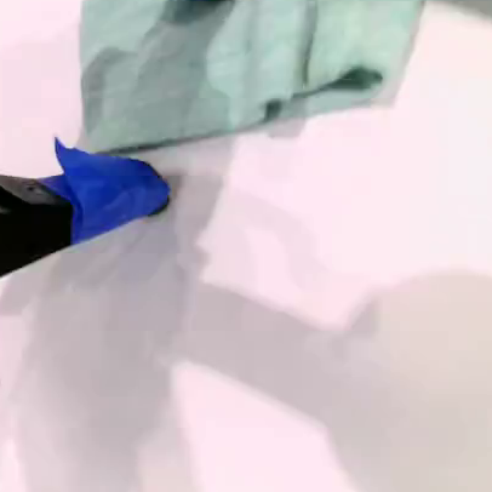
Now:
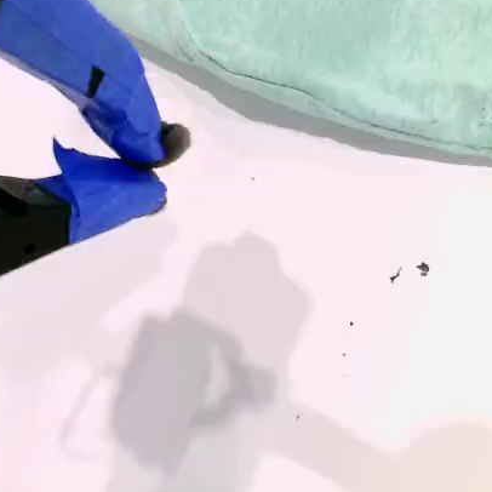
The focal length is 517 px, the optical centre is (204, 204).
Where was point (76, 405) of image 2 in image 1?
out of view
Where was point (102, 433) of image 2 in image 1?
out of view
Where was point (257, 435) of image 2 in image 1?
out of view
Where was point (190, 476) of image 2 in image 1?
out of view
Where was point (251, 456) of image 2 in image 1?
out of view
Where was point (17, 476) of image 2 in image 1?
out of view
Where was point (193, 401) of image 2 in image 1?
out of view
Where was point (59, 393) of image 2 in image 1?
out of view
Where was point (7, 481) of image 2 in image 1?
out of view
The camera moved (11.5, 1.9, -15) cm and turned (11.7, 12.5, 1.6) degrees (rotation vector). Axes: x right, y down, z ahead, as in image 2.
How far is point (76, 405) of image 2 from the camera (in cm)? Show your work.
In image 1: out of view, so can't triangulate
Estimated depth: about 18.3 cm
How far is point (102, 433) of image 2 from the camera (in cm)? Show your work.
In image 1: out of view, so can't triangulate
Estimated depth: about 17.6 cm
